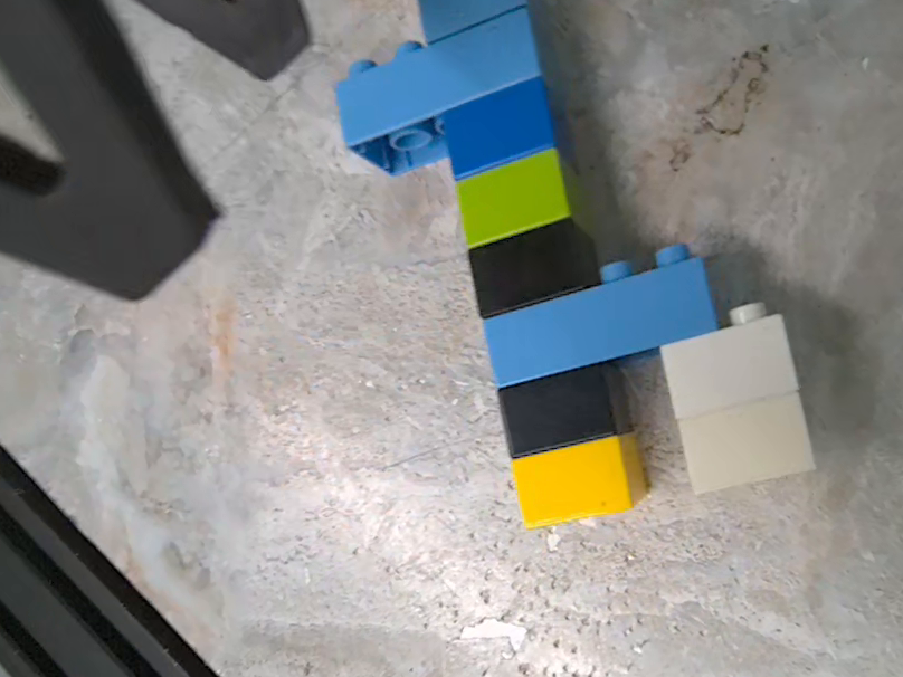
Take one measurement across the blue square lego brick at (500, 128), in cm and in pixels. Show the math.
Actual size ~ 3.1 cm
Endpoints: (448, 146), (550, 111)
Size in pixels = sqrt((550 - 448)**2 + (146 - 111)**2) = 108 px
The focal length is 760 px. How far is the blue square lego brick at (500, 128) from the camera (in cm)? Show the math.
Distance = focal length * actual size / size in pixels = 760 * 3.1 / 108 = 21.8 cm
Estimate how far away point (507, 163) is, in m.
0.215
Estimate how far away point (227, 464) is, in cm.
27.0
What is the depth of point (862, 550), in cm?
21.6
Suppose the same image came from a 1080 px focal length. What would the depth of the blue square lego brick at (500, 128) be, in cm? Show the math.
Distance = focal length * actual size / size in pixels = 1080 * 3.1 / 108 = 31.0 cm
